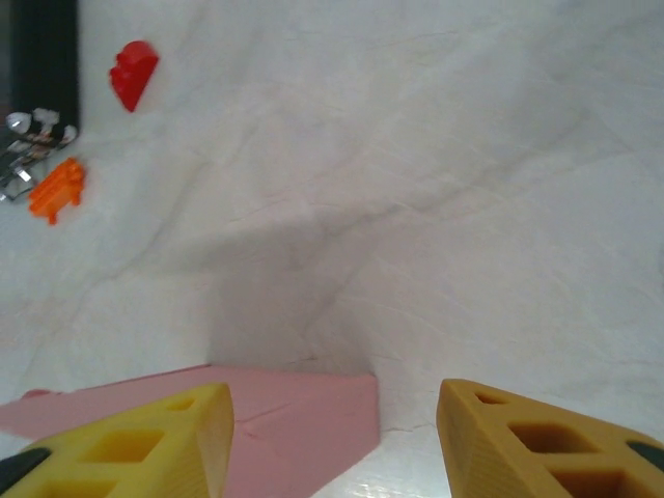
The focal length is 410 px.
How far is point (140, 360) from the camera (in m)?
0.38
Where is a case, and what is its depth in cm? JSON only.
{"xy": [42, 62], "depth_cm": 45.1}
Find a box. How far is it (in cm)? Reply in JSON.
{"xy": [301, 425], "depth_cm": 18.5}
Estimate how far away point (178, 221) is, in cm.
35.8
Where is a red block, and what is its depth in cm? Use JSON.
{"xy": [133, 73], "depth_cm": 38.5}
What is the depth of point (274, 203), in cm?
29.3
